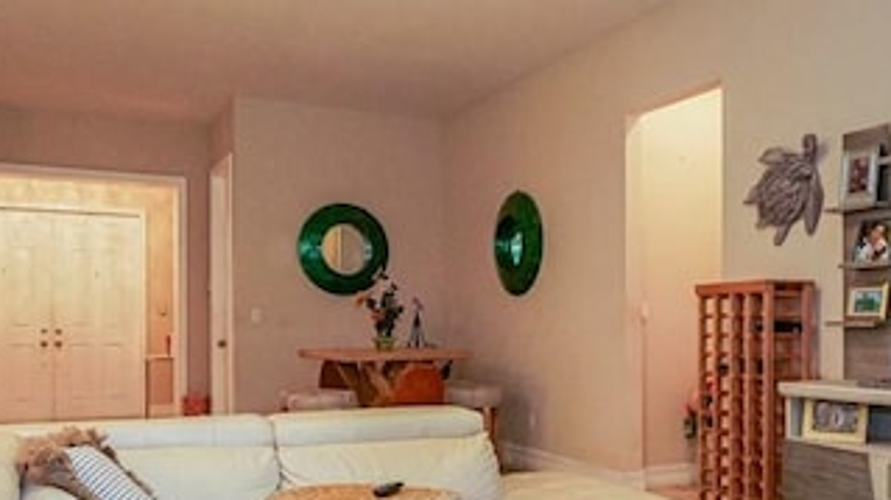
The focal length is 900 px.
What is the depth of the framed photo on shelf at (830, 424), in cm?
353.1
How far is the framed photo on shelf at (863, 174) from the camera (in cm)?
370.0
